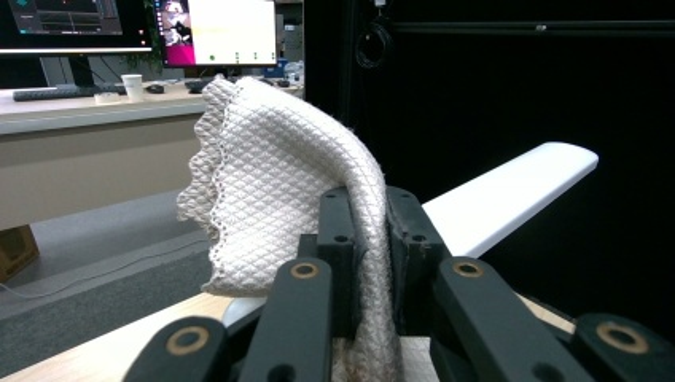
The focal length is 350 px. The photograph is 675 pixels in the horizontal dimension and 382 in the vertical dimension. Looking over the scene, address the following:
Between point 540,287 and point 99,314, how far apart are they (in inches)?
64.64

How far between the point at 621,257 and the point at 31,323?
2.021 m

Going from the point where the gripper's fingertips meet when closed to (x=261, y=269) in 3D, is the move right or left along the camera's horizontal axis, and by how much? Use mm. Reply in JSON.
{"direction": "left", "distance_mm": 35}

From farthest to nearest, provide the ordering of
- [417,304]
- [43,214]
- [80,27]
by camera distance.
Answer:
[80,27], [43,214], [417,304]

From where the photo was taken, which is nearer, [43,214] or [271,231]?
[271,231]

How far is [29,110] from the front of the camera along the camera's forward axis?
1.191 meters

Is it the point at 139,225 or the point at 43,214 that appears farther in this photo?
the point at 139,225

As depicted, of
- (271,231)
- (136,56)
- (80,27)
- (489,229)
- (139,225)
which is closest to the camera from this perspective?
(271,231)

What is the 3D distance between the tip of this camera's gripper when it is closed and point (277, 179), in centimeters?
3.5

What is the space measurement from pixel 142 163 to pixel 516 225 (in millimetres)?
1605

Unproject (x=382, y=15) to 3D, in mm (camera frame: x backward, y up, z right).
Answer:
(-1334, 686, 178)

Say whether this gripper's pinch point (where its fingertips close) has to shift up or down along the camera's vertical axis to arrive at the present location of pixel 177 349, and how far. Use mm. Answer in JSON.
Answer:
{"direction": "down", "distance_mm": 17}

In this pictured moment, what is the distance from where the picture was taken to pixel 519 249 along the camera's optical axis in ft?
3.984

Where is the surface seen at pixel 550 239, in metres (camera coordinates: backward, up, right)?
(-1.127, -0.157, 0.699)

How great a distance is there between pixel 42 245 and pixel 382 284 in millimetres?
2245

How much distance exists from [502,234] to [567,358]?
11.5 cm

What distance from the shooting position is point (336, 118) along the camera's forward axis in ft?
5.306

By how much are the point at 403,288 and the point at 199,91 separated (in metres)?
1.726

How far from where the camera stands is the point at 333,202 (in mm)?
95

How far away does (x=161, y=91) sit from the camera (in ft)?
5.110

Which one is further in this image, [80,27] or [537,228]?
[80,27]

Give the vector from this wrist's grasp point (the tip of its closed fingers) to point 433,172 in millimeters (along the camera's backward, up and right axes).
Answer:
(-1285, 85, 382)

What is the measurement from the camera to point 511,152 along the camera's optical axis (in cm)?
114.7

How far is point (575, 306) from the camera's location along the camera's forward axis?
3.699ft

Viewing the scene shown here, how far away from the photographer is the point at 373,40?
4.521 feet

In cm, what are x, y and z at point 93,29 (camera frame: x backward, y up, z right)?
(-153.6, 72.9, -109.4)

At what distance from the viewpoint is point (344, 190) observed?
0.108m
